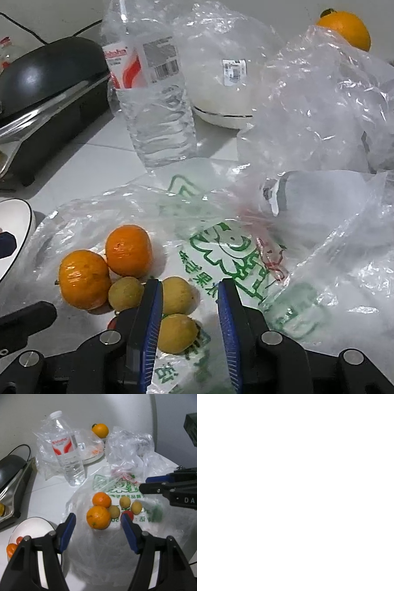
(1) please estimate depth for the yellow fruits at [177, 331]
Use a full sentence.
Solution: Measured from the camera, the yellow fruits at [177, 331] is 14.6 cm away.
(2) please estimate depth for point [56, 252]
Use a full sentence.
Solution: Measured from the camera, point [56, 252] is 20.3 cm away.
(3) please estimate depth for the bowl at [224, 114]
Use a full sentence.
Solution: Measured from the camera, the bowl at [224, 114] is 32.0 cm away.
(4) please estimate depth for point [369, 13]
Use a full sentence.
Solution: Measured from the camera, point [369, 13] is 34.0 cm away.
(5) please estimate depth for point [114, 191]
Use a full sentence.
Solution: Measured from the camera, point [114, 191] is 22.8 cm away.
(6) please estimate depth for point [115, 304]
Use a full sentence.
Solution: Measured from the camera, point [115, 304] is 17.1 cm away.
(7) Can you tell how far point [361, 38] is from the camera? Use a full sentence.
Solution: The range from the camera to point [361, 38] is 30.8 cm.
